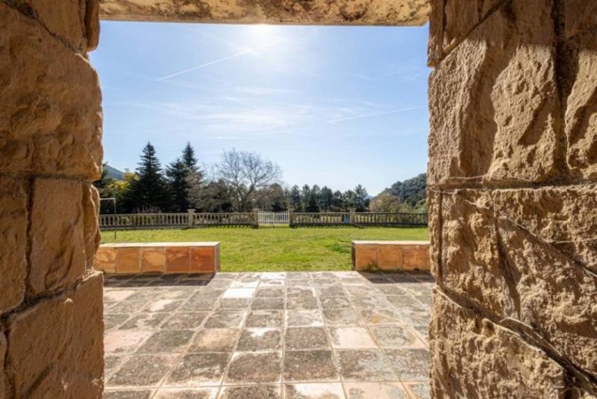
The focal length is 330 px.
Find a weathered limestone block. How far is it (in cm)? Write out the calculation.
Location: (57, 234)
Edge pixels: (54, 289), (60, 180)
Apparent size = √((60 − 54)² + (289 − 180)²) = 109 px
Real size ≈ 39.5 cm
Distance from the camera = focal length × real size ÷ apparent size = 330 × 39.5 ÷ 109 = 119.6 cm
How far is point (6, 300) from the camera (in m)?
1.07
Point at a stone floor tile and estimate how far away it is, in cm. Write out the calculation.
Location: (142, 370)
Edge pixels: (106, 382), (175, 359)
Apparent size = √((175 − 106)² + (382 − 359)²) = 73 px
Real size ≈ 43.3 cm
Distance from the camera = focal length × real size ÷ apparent size = 330 × 43.3 ÷ 73 = 195.7 cm
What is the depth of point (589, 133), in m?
0.97
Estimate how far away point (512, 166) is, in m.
1.09
